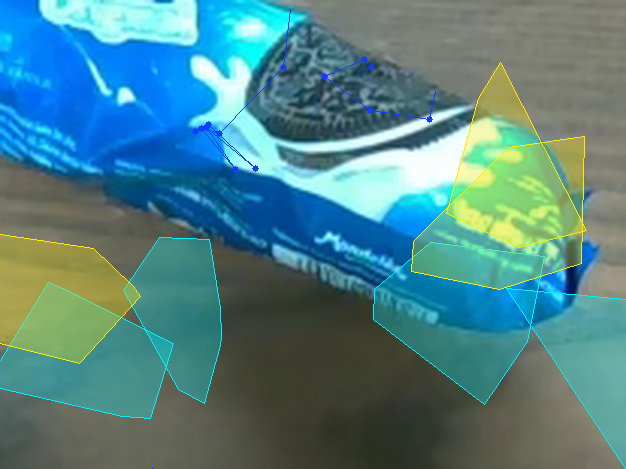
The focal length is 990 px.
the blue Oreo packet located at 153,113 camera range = 0.196 m
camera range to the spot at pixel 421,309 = 0.195 m
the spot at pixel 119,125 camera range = 0.196 m
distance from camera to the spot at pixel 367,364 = 0.211 m
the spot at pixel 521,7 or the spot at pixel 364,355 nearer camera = The spot at pixel 364,355
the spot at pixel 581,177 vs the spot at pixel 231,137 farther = The spot at pixel 581,177
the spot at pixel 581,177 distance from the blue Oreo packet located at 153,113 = 0.103 m
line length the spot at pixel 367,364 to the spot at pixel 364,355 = 0.002 m
